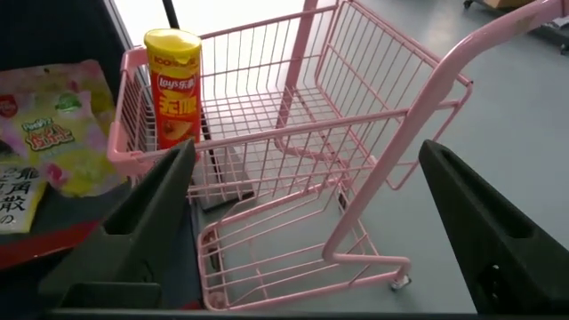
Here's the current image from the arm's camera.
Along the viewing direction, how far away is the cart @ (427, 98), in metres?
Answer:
0.346 metres
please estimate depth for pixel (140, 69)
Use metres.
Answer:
0.556 metres
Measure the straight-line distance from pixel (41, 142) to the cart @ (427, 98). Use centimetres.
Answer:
61.6 centimetres
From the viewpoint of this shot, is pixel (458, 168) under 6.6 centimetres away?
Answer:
no
